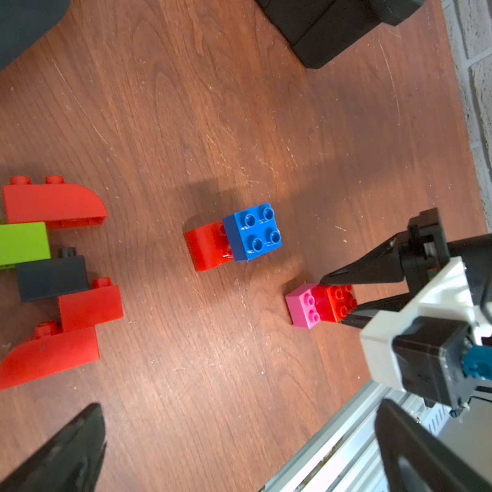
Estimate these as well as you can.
Input: To make the green brick at pixel (4, 244) as far from the camera as the pink lego brick at pixel (304, 315), which way would the green brick at pixel (4, 244) need to move, away from the camera or toward the camera?
1) toward the camera 2) away from the camera
Output: 2) away from the camera
Input: In a left-right mirrored copy of this photo, which side shows the green brick at pixel (4, 244), right or left?
1) left 2) right
Output: 2) right
Input: Which edge of the image, right or left, should be trimmed inward to remove the green brick at pixel (4, 244) while keeping the pink lego brick at pixel (304, 315)?
1) right 2) left
Output: 2) left
Input: Suppose the pink lego brick at pixel (304, 315) is slid to the left in the camera's view while the gripper stays still. Relative to the gripper, is the pink lego brick at pixel (304, 315) moving toward it or away from it?
1) away from it 2) toward it
Output: 2) toward it
